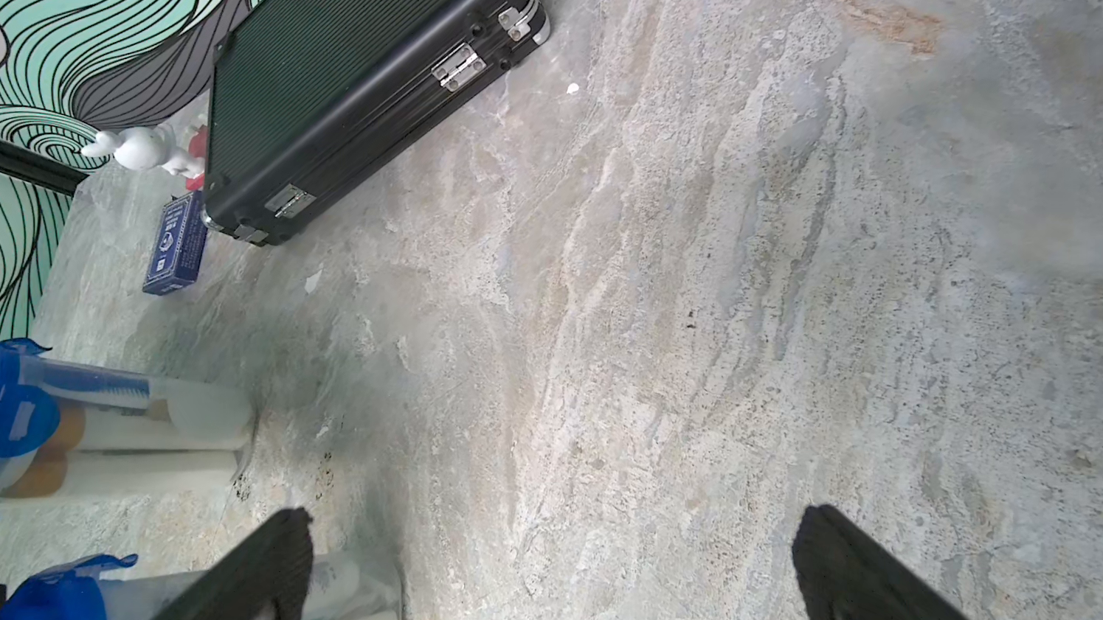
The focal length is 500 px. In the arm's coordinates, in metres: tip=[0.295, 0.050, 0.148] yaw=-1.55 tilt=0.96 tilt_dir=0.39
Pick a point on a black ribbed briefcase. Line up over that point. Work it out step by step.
Black ribbed briefcase: pixel (404, 15)
Spot straight below the gripper: (704, 508)
Error right in the picture: about -0.151 m
Error up in the picture: about 0.277 m
Picture right, in the arm's axes = (cos(yaw), sin(yaw)) = (cos(-1.55), sin(-1.55)) = (0.021, -1.000)
Picture up, in the arm's axes = (-sin(yaw), cos(yaw)) = (1.000, 0.021)
Move = error right * picture right + error up * picture up = -0.151 * (0.021, -1.000) + 0.277 * (1.000, 0.021) = (0.274, 0.157) m
Goal = tip + move = (0.295, 0.050) + (0.274, 0.157) = (0.569, 0.207) m
Distance to move = sqrt(0.274^2 + 0.157^2) = 0.316 m
Lined up to begin with (within 0.02 m)? 0.316 >= 0.02, so no
